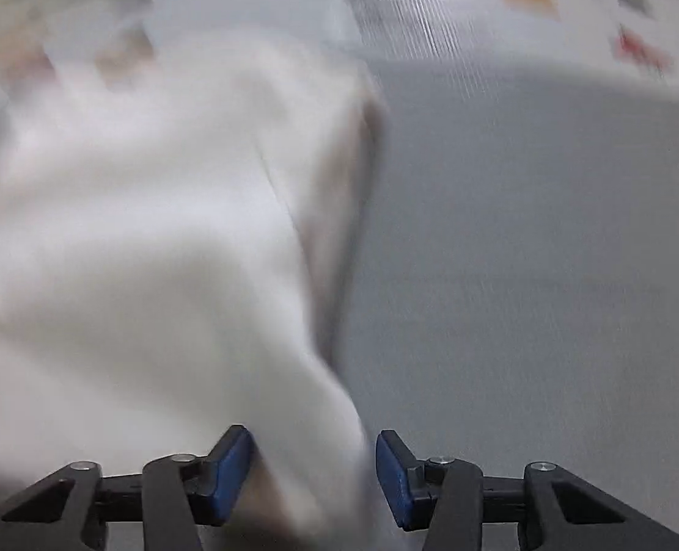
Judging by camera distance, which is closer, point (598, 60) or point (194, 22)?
point (598, 60)

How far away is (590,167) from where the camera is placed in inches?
10.26

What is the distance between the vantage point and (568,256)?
22.6cm

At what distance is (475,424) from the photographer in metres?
0.184

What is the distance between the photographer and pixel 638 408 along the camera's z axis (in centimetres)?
18.0

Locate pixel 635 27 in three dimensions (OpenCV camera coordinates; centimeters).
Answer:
(32.9, -28.8, 37.5)

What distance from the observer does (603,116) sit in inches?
11.34

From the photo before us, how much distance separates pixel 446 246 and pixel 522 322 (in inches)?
2.18

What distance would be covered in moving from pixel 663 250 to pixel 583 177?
0.068m

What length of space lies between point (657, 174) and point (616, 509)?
0.282 m

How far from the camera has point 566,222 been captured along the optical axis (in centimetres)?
23.8

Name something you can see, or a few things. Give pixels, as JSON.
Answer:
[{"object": "garment", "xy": [123, 263]}]

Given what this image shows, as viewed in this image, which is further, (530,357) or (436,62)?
(436,62)

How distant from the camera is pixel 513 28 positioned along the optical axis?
1.166ft

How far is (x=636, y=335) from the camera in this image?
0.654 feet

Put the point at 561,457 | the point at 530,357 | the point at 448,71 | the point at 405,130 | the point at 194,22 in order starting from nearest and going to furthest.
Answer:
1. the point at 561,457
2. the point at 530,357
3. the point at 405,130
4. the point at 448,71
5. the point at 194,22

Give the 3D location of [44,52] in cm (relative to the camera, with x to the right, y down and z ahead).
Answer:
(-36.1, -29.7, 43.9)
